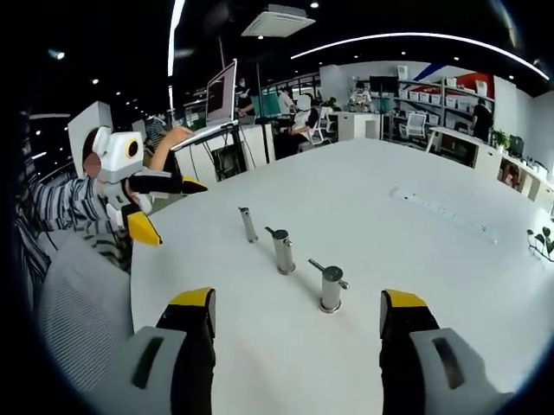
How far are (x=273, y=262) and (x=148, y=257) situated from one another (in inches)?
10.59

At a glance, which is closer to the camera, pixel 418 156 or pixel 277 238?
pixel 277 238

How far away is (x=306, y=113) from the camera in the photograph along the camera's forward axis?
7.679 feet

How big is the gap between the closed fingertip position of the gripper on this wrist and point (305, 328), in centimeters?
8.4

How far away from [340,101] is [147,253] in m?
6.058

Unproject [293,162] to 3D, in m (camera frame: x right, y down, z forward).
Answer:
(0.017, -0.176, 0.643)

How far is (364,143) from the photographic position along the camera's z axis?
2.701 ft

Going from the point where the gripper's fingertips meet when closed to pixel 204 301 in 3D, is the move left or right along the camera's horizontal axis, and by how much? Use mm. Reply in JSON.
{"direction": "left", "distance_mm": 49}

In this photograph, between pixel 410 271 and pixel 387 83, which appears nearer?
pixel 410 271

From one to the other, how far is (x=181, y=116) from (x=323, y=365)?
5014mm

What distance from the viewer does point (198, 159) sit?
72.24 inches

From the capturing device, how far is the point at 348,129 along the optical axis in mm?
3074

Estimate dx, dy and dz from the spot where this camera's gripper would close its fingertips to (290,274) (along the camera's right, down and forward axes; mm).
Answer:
(-1, 24, 117)

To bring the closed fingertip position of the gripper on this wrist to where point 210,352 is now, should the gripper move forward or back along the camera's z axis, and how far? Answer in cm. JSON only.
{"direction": "back", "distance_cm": 6.0}

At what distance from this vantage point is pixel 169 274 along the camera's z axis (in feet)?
0.831

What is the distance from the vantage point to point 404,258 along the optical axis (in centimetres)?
23.1

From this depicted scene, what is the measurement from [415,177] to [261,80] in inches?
69.14

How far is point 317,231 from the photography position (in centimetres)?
31.3

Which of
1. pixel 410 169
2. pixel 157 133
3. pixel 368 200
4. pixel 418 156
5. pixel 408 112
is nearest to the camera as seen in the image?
pixel 368 200

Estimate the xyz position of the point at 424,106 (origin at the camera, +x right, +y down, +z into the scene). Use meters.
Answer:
(3.494, -2.699, 3.128)

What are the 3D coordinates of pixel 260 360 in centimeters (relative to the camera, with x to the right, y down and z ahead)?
(-2.9, 15.5, 14.2)

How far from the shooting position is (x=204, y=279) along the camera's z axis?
0.243 metres

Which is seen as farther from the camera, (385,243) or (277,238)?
(385,243)

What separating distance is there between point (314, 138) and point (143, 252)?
8.405ft

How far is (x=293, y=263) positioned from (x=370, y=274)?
4.25 inches

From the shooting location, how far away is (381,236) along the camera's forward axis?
0.920 feet

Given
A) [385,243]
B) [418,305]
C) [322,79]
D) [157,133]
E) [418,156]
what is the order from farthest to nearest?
[322,79]
[157,133]
[418,156]
[385,243]
[418,305]
